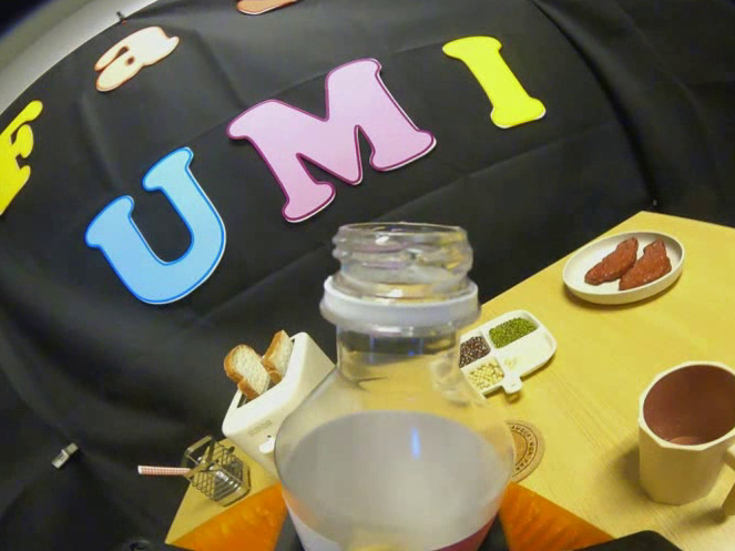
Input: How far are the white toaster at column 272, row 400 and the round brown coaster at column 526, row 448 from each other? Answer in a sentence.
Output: Between the white toaster at column 272, row 400 and the round brown coaster at column 526, row 448, the distance is 26.9cm.
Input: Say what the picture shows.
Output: An open clear bottle is held in front of a wooden table with a toaster, a mug and dishes of food, with colourful letters on a black backdrop behind.
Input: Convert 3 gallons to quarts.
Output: 3 gallons is 12 quarts.
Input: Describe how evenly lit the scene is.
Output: The scene is brightly lit overall, with the table clearly visible and the backdrop much darker.
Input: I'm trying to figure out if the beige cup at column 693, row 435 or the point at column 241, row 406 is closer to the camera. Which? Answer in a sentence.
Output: Looking at the beige cup at column 693, row 435 and the point at column 241, row 406, the camera sits closer to the beige cup at column 693, row 435.
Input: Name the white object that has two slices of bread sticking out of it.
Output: It is a toaster.
